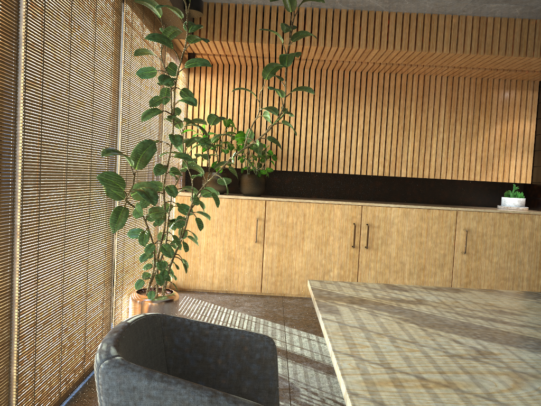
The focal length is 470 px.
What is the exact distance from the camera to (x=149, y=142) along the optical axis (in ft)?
11.1

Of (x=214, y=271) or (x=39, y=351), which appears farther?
(x=214, y=271)

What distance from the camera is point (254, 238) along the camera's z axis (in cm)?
604

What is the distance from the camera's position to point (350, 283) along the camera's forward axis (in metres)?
2.76

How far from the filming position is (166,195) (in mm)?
5558

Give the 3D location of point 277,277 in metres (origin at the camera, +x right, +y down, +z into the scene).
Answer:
(0.09, 0.96, 6.06)

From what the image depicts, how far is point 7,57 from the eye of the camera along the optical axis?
217cm

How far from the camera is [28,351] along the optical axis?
251 centimetres

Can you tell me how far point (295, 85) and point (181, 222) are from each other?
123 inches

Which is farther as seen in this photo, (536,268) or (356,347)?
(536,268)

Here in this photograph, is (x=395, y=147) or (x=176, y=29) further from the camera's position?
(x=395, y=147)

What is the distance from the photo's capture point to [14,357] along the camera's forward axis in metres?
2.39

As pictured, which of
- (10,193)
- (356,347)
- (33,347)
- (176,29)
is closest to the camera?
(356,347)

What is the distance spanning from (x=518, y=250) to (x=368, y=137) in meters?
2.47

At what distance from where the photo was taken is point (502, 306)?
2.40m

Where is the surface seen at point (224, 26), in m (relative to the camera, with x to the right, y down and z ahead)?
(-0.53, -2.02, 5.38)

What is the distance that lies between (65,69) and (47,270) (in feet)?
3.86

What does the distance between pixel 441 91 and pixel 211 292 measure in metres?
4.18

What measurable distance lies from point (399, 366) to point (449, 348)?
0.31 meters

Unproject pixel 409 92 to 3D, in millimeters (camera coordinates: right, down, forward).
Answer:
(1932, -1542, 6528)

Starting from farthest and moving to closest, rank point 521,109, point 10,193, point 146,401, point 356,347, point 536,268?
point 521,109 > point 536,268 > point 10,193 > point 356,347 > point 146,401

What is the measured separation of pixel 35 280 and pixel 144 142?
125cm

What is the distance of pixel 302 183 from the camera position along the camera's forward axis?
6.80m
